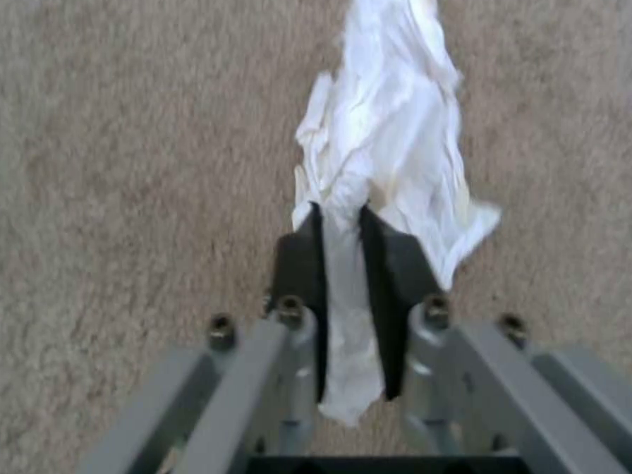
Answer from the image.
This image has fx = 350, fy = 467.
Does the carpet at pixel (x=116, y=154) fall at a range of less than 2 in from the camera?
No.
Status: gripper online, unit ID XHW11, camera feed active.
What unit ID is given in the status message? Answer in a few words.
Unit ID XHW11
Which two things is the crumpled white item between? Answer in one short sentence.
It is between the two black fingertips of the gripper.
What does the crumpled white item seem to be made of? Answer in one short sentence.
It seems to be made of thin, soft paper, like a tissue.
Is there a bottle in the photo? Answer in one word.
No
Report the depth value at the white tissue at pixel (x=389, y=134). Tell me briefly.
Maybe 5.4 in.
